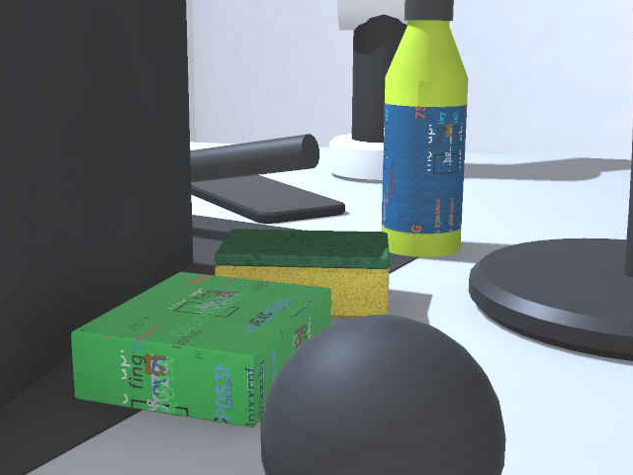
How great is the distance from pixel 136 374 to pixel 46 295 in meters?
0.062

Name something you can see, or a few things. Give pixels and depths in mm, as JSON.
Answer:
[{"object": "sponge", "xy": [315, 264], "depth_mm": 437}, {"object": "box", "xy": [198, 345], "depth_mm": 327}, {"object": "phone", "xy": [266, 199], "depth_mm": 699}, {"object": "bottle", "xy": [424, 136], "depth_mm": 542}]

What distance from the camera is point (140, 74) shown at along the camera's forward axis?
451 mm

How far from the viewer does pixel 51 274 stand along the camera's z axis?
372 mm

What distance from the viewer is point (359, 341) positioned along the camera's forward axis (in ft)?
0.755

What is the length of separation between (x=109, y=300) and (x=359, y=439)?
0.242 metres

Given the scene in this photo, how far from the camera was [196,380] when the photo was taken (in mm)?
327

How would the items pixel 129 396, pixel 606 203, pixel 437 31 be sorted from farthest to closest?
1. pixel 606 203
2. pixel 437 31
3. pixel 129 396

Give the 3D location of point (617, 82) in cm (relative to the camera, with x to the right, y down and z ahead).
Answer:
(88.8, -45.6, 262.8)

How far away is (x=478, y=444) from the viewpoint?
0.222 meters

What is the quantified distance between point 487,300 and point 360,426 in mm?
238

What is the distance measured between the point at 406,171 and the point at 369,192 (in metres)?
0.223

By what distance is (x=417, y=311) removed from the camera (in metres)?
0.460

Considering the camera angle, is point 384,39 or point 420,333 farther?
point 384,39

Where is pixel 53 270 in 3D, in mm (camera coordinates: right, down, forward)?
(-110, 14, 374)

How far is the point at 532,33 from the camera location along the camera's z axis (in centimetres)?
278.2

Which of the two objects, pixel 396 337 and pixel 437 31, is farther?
pixel 437 31

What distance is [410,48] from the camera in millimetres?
541
